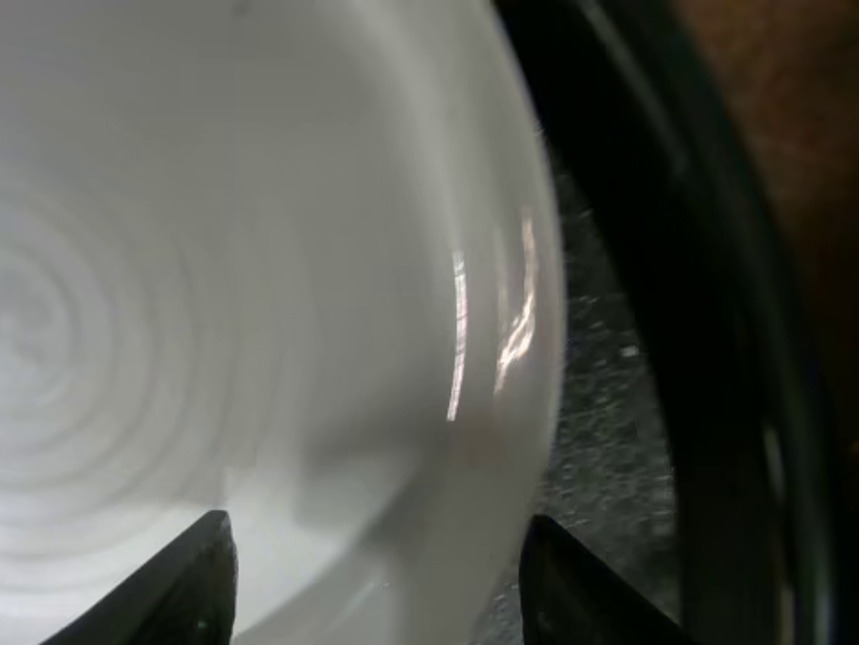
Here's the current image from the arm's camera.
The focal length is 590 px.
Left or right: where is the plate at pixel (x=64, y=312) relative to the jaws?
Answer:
Left
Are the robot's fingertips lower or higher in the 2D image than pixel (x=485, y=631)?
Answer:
Higher
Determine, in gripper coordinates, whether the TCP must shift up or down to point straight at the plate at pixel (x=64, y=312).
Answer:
Up
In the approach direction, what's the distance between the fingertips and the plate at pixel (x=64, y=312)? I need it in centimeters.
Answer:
Roughly 2.5 cm
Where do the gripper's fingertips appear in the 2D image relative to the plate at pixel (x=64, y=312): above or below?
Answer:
Below
